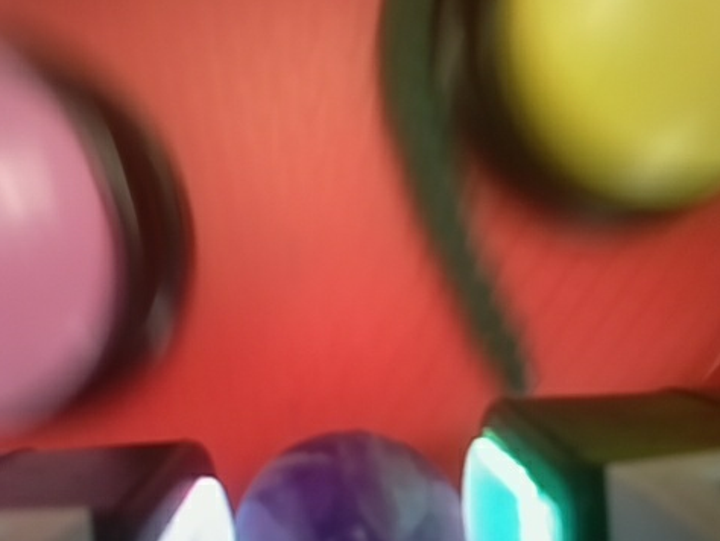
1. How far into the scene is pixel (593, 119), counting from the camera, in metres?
The distance between the lens and pixel (593, 119) is 0.099 m.
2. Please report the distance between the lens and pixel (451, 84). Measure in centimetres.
Measured from the camera, pixel (451, 84) is 11.5 cm away.
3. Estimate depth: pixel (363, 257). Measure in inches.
Relative to the camera, pixel (363, 257) sits at a depth of 4.8 in.
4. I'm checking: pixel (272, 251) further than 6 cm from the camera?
Yes
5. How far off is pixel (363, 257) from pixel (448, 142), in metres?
Between pixel (448, 142) and pixel (363, 257), the distance is 0.034 m.
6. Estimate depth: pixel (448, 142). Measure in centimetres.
In this image, the depth of pixel (448, 142) is roughly 12.1 cm.
